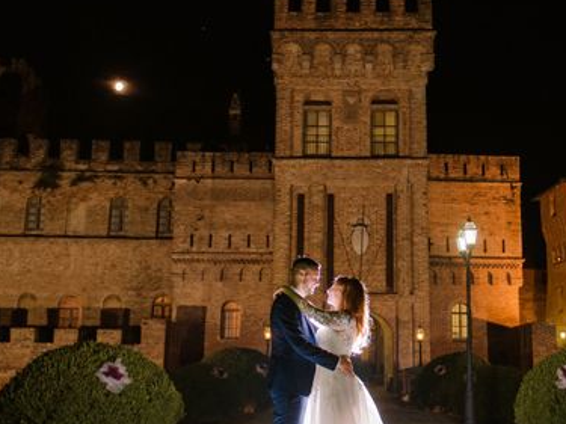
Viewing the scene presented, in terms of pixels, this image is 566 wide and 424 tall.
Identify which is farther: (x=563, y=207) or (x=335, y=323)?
(x=563, y=207)

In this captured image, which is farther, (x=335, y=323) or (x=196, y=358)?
(x=196, y=358)

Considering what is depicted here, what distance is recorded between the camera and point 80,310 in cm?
3440

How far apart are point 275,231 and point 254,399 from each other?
30.3ft

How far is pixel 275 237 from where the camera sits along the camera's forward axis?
94.2ft

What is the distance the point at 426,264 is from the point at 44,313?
59.9 feet

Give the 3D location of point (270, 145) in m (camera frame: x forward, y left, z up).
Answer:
(40.12, 0.65, 3.71)

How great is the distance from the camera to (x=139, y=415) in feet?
37.7

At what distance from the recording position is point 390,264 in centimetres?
2870

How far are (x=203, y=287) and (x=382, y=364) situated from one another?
8.86 meters

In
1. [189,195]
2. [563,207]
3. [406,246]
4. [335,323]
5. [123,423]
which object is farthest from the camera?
[563,207]

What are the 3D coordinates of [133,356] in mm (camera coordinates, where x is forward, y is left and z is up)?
(12171, 2535, -2470)

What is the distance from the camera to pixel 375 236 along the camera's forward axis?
94.8ft

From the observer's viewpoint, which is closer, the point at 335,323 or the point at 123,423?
the point at 335,323

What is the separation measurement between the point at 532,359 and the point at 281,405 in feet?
58.4

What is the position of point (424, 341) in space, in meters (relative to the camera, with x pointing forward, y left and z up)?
(27.36, -5.58, -5.10)

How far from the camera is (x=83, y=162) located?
35727mm

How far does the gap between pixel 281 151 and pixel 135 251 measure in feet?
32.2

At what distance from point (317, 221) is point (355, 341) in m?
22.6

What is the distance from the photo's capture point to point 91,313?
34.3m

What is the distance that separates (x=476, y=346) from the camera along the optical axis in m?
31.3

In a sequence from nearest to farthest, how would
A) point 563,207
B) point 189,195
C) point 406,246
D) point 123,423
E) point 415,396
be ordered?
point 123,423
point 415,396
point 406,246
point 189,195
point 563,207

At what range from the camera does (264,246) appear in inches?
1293
